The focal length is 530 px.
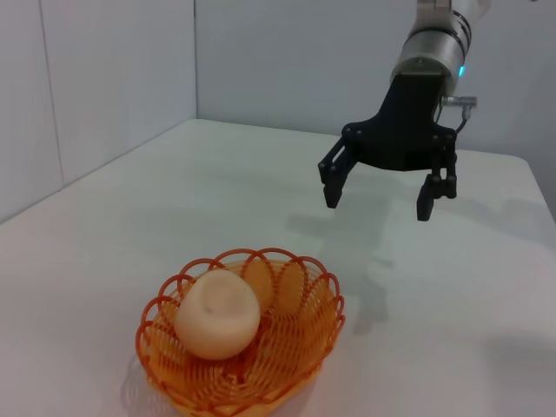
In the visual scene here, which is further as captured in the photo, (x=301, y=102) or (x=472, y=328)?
(x=301, y=102)

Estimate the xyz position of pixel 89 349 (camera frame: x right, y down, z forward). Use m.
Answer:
(-0.131, 0.100, 0.383)

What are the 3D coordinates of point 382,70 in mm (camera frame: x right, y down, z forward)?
(171, -218, 826)

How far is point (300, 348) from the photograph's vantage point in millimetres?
369

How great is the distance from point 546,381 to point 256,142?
558 millimetres

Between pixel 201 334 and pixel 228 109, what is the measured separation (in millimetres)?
633

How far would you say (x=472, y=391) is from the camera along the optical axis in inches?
14.26

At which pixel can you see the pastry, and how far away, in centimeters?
(218,314), 35.2 centimeters

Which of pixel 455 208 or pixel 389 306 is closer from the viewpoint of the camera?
pixel 389 306

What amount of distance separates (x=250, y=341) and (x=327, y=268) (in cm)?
15.1

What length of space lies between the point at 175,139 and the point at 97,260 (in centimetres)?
37.1

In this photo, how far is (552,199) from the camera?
844 millimetres

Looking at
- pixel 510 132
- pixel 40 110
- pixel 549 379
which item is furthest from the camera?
pixel 510 132

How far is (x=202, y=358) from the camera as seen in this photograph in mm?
353

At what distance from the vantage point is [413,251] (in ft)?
1.76

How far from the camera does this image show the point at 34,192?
0.59 metres

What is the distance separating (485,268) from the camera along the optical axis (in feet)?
1.67

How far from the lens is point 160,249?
51.4 centimetres
